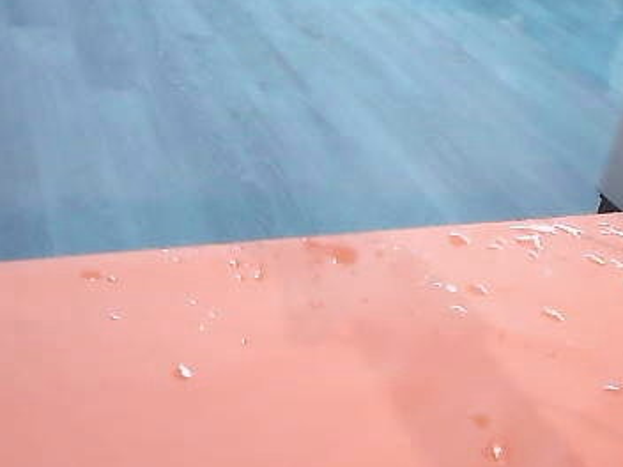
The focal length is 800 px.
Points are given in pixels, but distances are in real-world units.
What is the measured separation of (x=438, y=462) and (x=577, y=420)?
0.090 meters

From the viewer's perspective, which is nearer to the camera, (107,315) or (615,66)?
(107,315)

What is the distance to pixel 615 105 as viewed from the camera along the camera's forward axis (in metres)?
2.968

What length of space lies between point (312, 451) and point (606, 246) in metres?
0.319

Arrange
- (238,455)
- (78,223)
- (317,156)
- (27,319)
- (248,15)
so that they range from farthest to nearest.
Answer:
(248,15)
(317,156)
(78,223)
(27,319)
(238,455)

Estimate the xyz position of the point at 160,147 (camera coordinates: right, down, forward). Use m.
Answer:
(-0.392, -0.226, 2.187)

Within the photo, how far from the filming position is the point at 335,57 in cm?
297.7

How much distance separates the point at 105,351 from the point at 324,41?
9.146ft

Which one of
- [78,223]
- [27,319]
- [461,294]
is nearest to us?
[27,319]

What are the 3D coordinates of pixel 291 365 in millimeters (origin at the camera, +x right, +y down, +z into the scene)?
(-10, 70, 433)

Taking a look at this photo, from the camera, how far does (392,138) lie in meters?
2.430

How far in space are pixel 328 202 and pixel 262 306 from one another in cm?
157.7

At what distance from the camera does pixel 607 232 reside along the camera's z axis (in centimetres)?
61.1

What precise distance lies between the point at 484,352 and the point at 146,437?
7.61 inches

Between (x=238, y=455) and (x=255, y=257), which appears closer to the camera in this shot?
(x=238, y=455)

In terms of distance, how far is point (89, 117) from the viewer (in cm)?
227.6

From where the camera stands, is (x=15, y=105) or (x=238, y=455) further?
(x=15, y=105)

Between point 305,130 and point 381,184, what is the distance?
36.2cm

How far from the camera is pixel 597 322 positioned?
1.646ft

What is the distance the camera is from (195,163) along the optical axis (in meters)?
2.134

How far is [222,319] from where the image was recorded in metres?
0.460

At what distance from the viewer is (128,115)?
2.320 m

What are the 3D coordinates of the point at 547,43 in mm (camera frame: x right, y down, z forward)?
(1066, -866, 3531)
